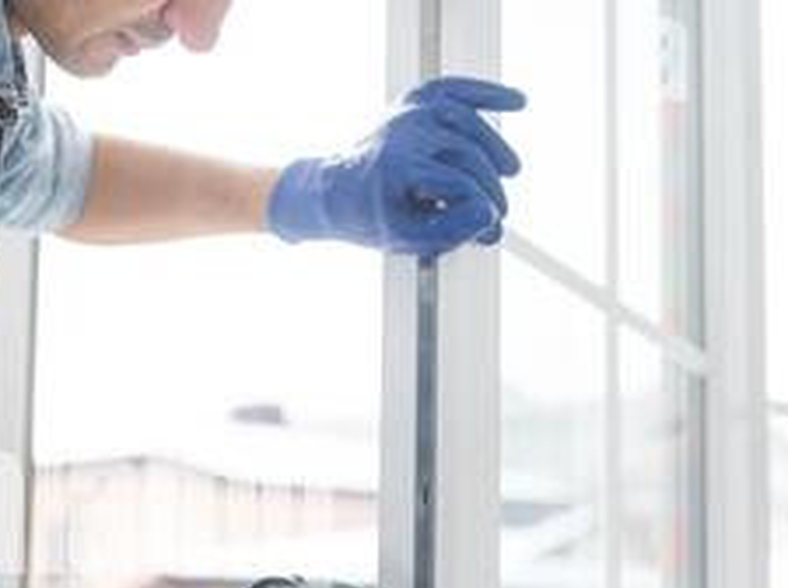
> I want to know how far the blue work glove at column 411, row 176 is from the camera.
143 cm
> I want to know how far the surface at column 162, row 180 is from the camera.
164 cm
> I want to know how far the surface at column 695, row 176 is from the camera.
193 cm
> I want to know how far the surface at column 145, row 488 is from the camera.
194 cm
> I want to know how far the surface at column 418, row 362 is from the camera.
141 cm
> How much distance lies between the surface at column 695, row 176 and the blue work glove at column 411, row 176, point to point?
57 cm
